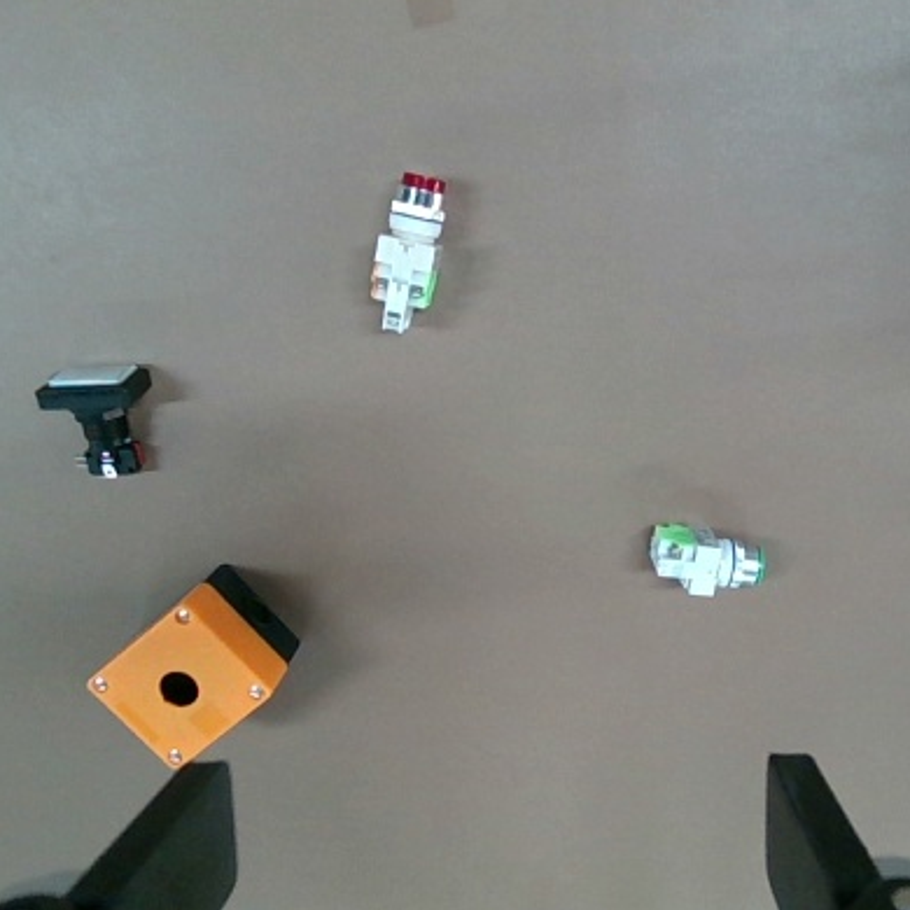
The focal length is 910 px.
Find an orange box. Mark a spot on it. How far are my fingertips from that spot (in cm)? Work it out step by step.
Where the fingertips would meet: pixel (505, 779), depth ≈ 16.4 cm
Orange box: pixel (211, 661), depth ≈ 48.8 cm
Ahead = object depth - fingertip depth = 48.8 - 16.4 = 32.4 cm
Right of the fingertips ≈ -18.0 cm
Down from the fingertips ≈ 5.9 cm
Straight-line distance = sqrt(ahead^2 + right^2 + down^2) = sqrt(32.4^2 + (-18.0)^2 + 5.9^2) = 37.5 cm
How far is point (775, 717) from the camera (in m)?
0.574
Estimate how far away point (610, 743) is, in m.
0.577
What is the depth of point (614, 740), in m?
0.576
